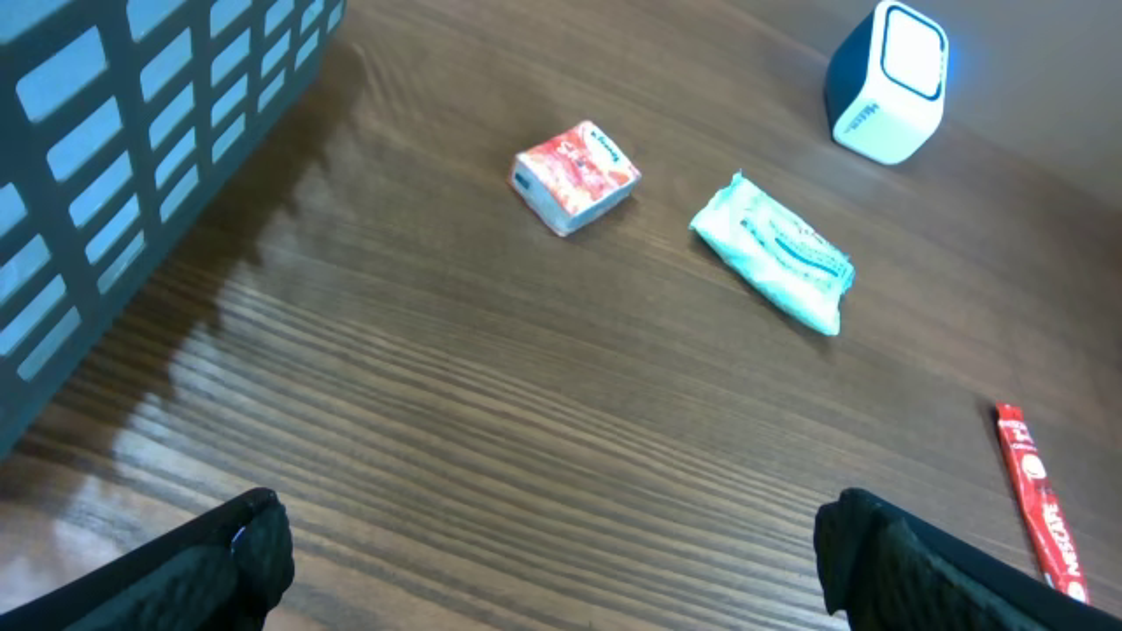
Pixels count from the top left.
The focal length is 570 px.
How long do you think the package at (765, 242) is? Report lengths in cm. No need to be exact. about 11 centimeters
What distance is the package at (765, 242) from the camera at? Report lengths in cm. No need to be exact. about 39 centimeters
